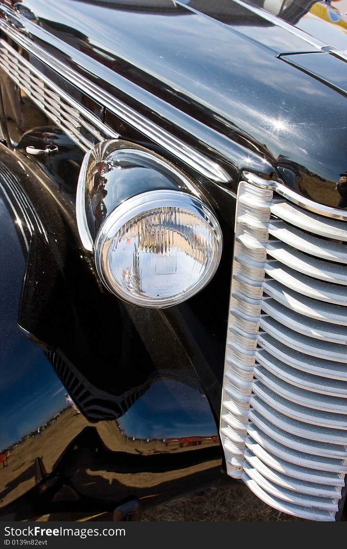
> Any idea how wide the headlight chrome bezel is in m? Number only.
0.22
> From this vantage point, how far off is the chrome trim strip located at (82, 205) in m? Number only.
1.48
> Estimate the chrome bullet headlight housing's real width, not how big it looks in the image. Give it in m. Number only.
0.21
